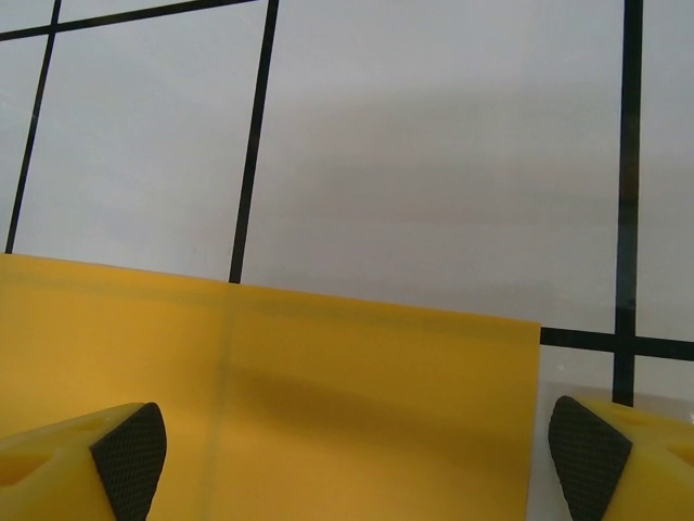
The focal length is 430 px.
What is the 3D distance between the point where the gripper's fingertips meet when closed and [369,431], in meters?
0.02

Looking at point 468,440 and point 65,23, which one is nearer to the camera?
point 468,440

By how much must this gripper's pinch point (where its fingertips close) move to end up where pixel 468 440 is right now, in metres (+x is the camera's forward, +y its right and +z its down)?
(0.006, 0.027, 0.006)

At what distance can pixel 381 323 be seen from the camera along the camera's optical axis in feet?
0.36

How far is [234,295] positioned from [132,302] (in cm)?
3.8

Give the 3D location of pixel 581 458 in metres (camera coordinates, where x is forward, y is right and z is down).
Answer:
(0.081, 0.045, 0.037)

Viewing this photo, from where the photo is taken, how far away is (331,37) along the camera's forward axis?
0.13 meters

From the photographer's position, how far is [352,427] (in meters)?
0.11

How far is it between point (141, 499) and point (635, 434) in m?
0.09

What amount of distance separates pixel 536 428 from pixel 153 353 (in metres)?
0.11

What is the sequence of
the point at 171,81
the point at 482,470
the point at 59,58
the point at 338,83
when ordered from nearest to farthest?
the point at 482,470 < the point at 338,83 < the point at 171,81 < the point at 59,58

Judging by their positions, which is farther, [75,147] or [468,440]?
[75,147]

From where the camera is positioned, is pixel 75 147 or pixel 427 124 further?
pixel 75 147

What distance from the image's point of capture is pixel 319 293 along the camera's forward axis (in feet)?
0.38

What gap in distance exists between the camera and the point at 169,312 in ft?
0.43

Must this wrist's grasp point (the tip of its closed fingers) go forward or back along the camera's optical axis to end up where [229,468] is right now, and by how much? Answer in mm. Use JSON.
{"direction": "forward", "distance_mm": 25}

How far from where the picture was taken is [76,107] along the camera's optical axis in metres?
0.16

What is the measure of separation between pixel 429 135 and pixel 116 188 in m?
0.11

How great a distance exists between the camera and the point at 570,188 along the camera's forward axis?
0.10 metres

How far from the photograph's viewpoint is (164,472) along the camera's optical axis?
12.4cm

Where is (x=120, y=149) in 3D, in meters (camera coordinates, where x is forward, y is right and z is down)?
(0.148, -0.079, -0.040)

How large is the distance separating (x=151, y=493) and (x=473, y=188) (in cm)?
10.1

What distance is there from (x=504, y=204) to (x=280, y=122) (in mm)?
70

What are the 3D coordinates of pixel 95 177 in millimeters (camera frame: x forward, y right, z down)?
(150, -89, -31)

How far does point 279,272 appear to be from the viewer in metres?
0.12

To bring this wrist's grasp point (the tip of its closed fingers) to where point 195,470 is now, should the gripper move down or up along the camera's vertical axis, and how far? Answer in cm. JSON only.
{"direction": "down", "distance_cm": 2.4}

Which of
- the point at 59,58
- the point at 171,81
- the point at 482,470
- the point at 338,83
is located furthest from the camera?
the point at 59,58
